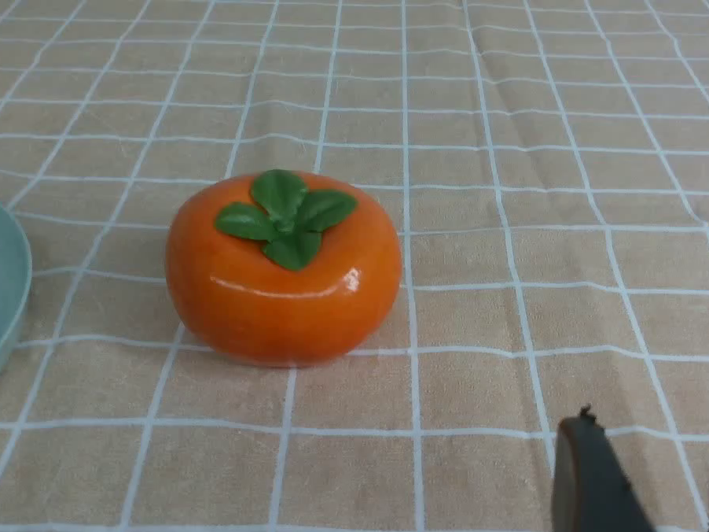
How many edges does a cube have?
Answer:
Twelve edges.
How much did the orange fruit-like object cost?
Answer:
Can't tell from the photo.
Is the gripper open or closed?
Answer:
Can't tell; only one dark part is visible.
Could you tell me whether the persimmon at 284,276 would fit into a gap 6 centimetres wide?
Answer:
no
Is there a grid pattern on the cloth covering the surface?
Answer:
Yes, the cloth has a grid of pale lines.
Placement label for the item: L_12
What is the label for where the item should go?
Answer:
The placement label is L_12.
